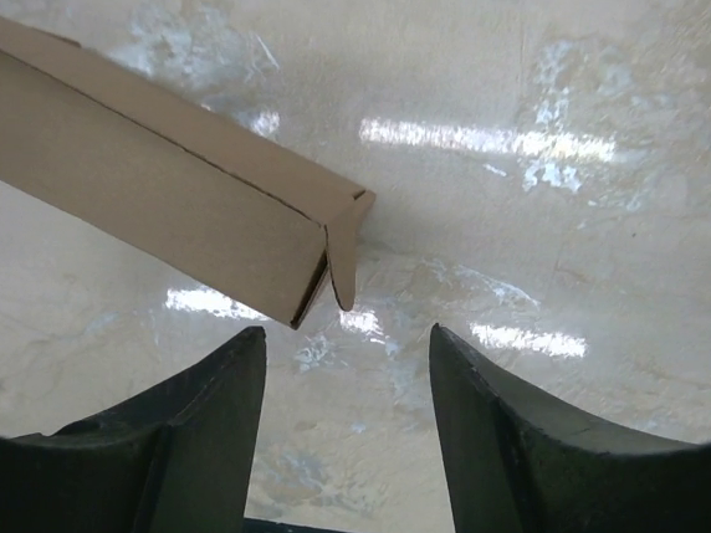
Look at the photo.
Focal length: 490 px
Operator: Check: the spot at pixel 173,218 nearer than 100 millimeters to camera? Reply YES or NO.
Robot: NO
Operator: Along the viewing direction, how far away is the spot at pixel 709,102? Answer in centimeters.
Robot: 24.5 centimeters
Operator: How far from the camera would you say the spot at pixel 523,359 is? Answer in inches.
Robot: 10.7 inches
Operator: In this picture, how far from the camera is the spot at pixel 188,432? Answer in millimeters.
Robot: 78 millimeters
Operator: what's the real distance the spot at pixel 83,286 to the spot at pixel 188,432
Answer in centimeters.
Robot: 25.3 centimeters
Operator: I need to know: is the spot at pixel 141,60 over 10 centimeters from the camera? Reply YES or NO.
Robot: YES
